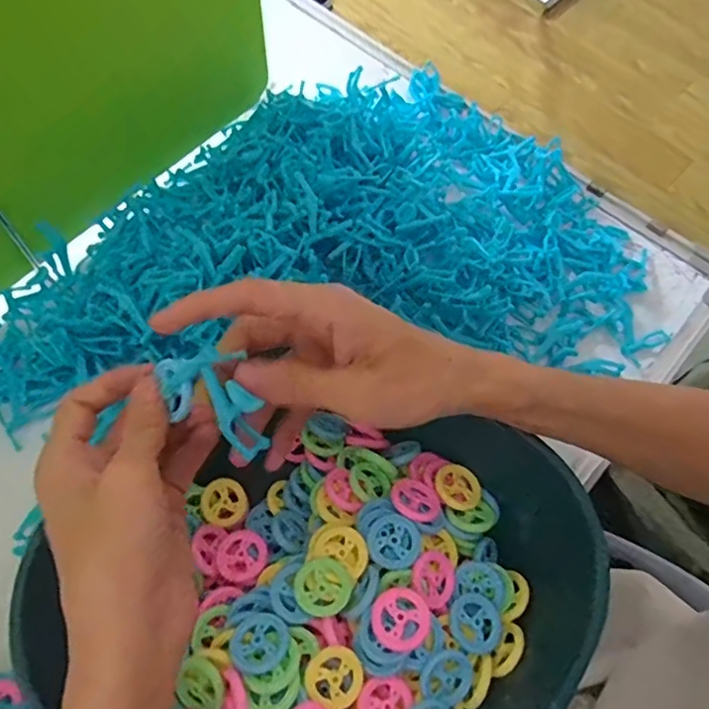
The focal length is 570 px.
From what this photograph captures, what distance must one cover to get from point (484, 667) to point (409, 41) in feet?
4.49

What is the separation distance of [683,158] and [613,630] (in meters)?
1.13

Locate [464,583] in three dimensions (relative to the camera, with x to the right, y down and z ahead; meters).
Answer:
(0.063, 0.131, 0.327)

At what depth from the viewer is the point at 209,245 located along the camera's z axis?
0.41m

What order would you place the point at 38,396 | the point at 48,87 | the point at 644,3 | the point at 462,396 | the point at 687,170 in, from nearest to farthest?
the point at 462,396 < the point at 38,396 < the point at 48,87 < the point at 687,170 < the point at 644,3

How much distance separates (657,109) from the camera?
1249 millimetres

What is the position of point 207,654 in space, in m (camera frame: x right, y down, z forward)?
(-0.074, 0.151, 0.289)

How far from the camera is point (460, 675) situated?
0.30 meters

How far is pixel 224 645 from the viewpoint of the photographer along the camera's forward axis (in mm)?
296

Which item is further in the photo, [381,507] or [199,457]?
[381,507]

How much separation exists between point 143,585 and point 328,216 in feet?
0.94

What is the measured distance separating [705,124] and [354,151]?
43.77 inches

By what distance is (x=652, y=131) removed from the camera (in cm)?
121.2

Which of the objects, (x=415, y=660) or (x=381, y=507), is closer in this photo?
(x=415, y=660)

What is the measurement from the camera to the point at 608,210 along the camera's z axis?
505mm

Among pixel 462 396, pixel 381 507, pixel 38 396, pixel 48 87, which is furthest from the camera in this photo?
pixel 48 87

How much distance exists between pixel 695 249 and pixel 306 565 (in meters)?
0.41

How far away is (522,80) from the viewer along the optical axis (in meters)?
1.30

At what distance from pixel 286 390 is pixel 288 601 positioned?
0.12 metres

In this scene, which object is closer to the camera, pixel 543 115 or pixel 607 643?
pixel 607 643

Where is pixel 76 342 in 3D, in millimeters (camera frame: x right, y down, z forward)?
(-194, -9, 400)

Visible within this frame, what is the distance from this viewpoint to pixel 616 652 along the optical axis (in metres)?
0.39

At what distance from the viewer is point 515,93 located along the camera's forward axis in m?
1.30
